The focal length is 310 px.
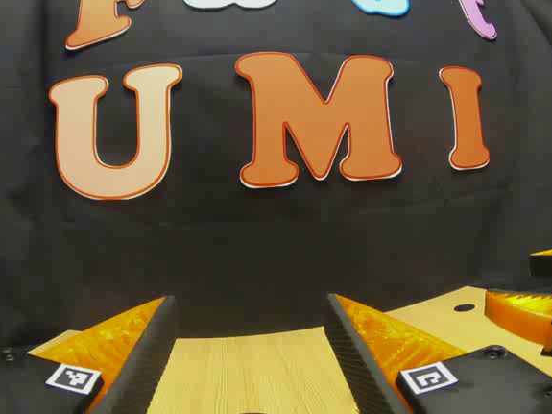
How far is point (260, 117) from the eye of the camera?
559 millimetres

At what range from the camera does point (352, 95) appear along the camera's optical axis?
0.580 meters

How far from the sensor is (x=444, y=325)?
48.6cm

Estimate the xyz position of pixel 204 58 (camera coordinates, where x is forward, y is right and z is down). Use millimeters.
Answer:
(529, -139, -332)

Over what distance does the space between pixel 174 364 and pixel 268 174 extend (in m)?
0.439

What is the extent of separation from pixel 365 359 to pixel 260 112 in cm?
53.5

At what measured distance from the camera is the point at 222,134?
555 millimetres

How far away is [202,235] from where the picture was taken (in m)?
0.580

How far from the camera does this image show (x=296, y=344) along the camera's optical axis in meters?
0.551

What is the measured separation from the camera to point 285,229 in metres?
0.603

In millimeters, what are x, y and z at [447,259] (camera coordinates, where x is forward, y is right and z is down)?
(676, 429, 163)

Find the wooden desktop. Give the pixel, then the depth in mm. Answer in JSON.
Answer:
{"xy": [205, 391], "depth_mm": 371}

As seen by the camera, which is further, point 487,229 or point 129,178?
point 487,229

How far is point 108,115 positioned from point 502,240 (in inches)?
39.30

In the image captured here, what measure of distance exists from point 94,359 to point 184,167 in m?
0.505

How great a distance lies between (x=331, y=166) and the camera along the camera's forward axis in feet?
1.955

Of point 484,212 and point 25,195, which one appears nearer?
point 25,195

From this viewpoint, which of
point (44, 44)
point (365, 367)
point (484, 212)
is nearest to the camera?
point (365, 367)
